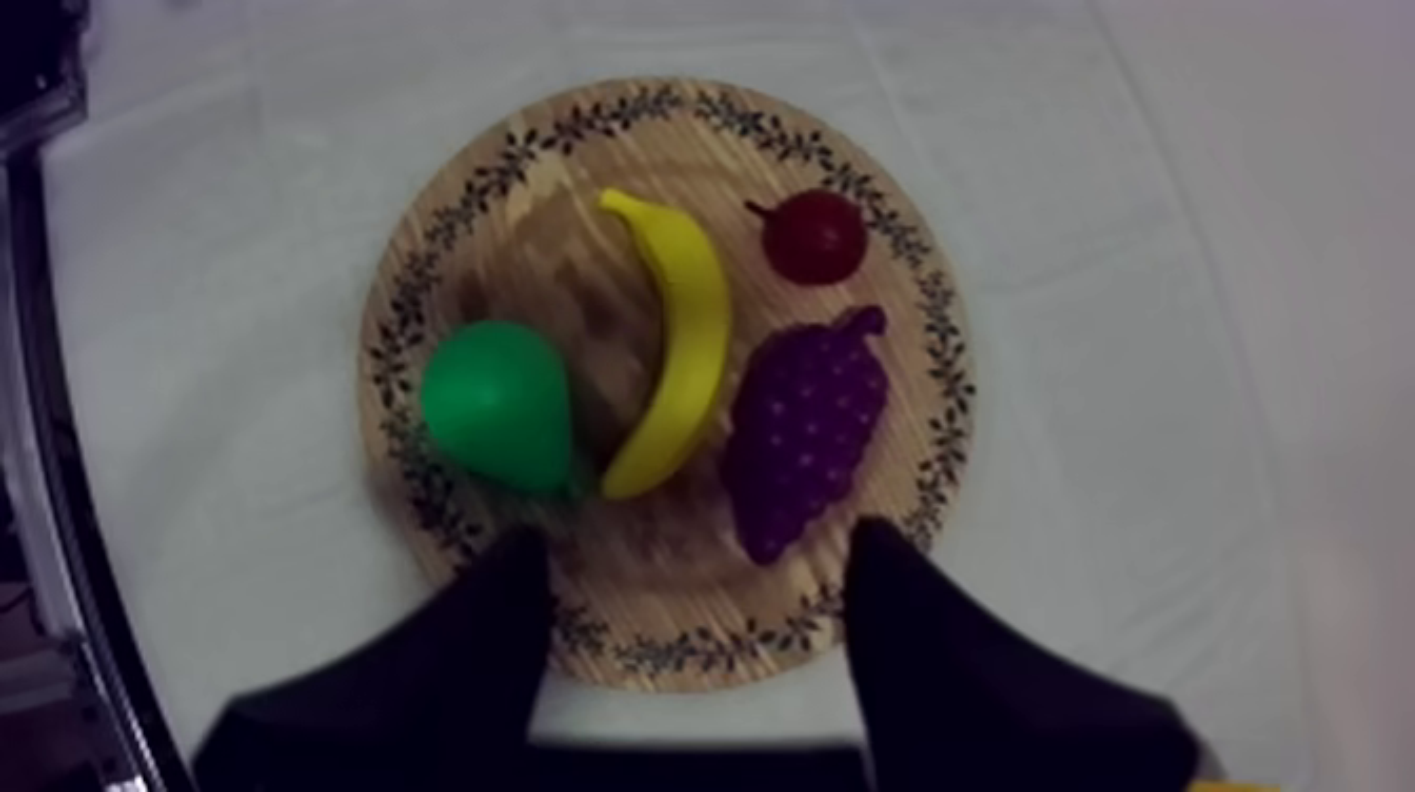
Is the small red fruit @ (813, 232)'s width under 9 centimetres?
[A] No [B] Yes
B
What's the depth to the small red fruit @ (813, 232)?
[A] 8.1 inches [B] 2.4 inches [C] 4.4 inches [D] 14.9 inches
D
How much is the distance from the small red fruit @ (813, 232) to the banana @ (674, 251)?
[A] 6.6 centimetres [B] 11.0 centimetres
A
